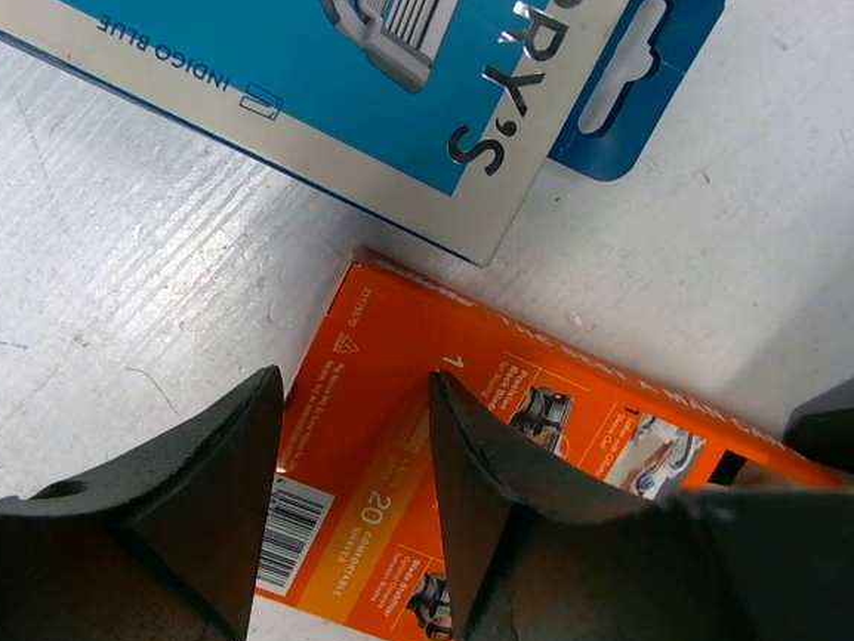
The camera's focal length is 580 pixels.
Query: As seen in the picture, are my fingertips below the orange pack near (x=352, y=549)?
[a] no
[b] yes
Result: a
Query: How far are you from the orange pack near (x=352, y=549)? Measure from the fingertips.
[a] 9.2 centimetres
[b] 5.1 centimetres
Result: b
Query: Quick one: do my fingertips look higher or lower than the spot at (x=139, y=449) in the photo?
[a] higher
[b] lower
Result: a
